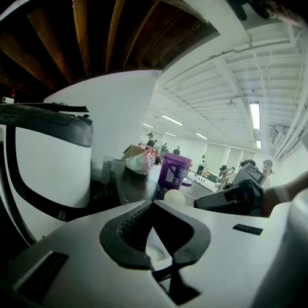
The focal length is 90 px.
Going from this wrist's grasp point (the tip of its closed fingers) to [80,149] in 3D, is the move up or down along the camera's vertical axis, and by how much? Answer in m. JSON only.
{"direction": "up", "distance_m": 0.072}

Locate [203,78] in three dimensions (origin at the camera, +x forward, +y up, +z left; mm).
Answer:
(1423, 1541, -1020)

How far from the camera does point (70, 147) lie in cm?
23.8

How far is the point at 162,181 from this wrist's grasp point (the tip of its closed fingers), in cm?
38.3

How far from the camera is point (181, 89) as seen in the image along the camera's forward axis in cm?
207.3

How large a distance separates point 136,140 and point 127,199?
1505mm

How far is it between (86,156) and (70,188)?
14.5 centimetres

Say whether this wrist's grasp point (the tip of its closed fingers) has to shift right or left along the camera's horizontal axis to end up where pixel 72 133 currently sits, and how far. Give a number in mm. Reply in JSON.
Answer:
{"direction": "left", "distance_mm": 281}

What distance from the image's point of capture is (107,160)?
1.107 meters

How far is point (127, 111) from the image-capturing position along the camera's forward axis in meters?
1.447

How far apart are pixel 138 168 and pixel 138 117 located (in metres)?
1.342

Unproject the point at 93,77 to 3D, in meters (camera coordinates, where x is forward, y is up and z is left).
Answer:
(0.994, 1.176, 0.915)

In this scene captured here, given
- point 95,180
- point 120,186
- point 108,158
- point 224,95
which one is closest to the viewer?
point 120,186

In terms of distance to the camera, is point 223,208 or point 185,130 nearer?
point 223,208

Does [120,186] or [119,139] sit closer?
[120,186]

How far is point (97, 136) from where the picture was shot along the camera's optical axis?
4.222ft

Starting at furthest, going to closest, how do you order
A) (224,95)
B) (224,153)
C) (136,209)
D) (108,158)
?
(224,153) > (224,95) > (108,158) > (136,209)

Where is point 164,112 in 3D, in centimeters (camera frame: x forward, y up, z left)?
(395.7, 188.8, -46.0)

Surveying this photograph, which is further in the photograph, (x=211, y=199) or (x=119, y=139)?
(x=119, y=139)

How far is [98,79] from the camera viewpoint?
3.404ft

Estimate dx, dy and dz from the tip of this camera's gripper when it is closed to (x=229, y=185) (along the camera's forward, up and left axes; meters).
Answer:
(0.099, -0.033, -0.209)

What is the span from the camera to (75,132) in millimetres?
255

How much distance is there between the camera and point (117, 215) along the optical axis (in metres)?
0.066

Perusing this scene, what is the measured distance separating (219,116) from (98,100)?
3.547 m

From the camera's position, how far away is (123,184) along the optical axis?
0.352m

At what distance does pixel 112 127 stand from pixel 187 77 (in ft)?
6.090

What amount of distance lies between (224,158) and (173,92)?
14.256ft
